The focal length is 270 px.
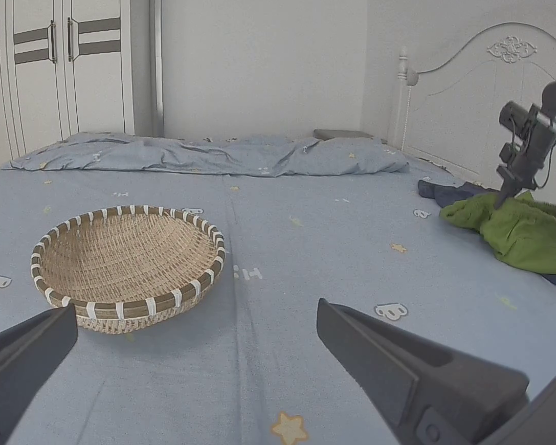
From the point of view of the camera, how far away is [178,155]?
2.837 ft

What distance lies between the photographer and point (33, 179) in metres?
0.624

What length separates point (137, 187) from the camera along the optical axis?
68.1cm

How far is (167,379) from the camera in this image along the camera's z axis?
9.85 inches

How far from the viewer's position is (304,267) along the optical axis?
474 mm

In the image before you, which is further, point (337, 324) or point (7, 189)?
point (7, 189)

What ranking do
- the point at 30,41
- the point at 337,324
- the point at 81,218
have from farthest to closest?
the point at 30,41, the point at 81,218, the point at 337,324

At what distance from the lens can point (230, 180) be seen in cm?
81.3

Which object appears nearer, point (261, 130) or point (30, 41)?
point (30, 41)

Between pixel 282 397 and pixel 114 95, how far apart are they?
1.427 m

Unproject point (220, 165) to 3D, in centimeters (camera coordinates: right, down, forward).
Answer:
(-19.0, -19.2, 87.4)

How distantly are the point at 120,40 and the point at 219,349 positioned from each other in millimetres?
1409

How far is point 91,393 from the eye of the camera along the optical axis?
8.10 inches

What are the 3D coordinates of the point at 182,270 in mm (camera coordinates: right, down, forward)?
(-143, 77, 395)

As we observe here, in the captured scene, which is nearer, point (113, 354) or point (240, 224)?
point (113, 354)

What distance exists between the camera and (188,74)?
5.104ft

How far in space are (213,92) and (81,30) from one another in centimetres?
96.0

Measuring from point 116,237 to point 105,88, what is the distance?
1.110m

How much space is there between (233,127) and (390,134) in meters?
1.049

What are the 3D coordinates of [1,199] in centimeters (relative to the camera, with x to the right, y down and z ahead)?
(-74.9, -3.0, 47.4)

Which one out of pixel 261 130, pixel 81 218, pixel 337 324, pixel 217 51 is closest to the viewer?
pixel 337 324

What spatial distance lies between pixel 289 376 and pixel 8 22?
6.265 feet

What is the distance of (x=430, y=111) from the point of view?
126.8cm
